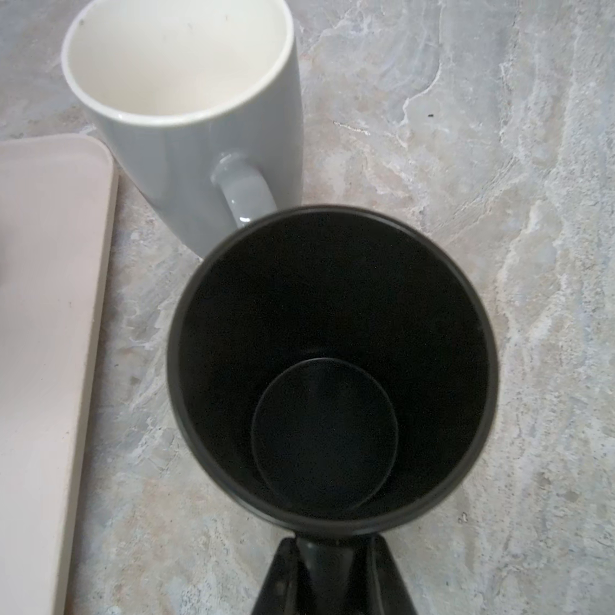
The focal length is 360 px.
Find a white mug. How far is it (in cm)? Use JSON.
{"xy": [180, 73], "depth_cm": 16.1}
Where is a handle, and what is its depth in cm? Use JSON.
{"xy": [238, 179], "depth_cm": 12.4}
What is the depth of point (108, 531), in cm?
16.9
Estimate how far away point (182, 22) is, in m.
0.15
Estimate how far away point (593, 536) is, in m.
0.16
